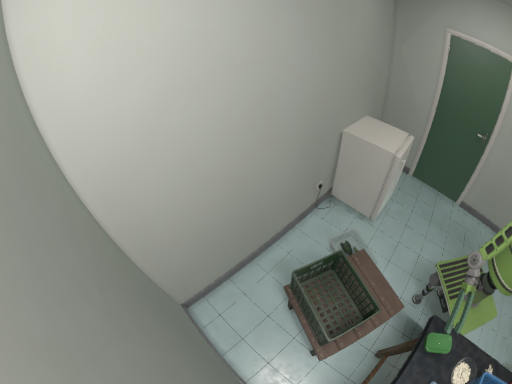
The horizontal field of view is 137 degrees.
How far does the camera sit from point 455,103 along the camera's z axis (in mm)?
1532

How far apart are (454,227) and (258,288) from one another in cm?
240.9

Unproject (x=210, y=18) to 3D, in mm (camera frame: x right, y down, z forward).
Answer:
(-180, -688, 643)

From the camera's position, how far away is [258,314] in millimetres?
1495

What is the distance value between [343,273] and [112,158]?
53.79 inches

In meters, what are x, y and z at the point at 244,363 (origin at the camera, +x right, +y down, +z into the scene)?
(-0.083, 1.243, 1.208)

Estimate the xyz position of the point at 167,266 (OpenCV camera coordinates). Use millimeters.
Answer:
(-541, 456, 1183)

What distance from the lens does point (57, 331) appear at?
174mm

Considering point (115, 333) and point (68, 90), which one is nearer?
point (115, 333)

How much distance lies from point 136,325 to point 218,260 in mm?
1042

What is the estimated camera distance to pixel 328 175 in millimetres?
2098

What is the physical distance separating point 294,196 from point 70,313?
5.628ft

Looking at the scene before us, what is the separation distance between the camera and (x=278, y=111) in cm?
117.4

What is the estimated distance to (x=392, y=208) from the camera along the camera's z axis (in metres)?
2.128

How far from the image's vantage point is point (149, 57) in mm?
594

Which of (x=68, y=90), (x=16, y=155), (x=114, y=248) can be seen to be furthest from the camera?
(x=114, y=248)

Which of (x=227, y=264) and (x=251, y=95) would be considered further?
(x=227, y=264)

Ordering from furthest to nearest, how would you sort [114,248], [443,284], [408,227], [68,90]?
[408,227], [443,284], [114,248], [68,90]

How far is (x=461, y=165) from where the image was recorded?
178.6 centimetres

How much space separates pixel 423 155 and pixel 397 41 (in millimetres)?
1492

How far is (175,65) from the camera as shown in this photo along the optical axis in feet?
2.218

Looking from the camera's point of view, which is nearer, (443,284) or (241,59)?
(241,59)

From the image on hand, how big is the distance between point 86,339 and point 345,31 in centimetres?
197.3
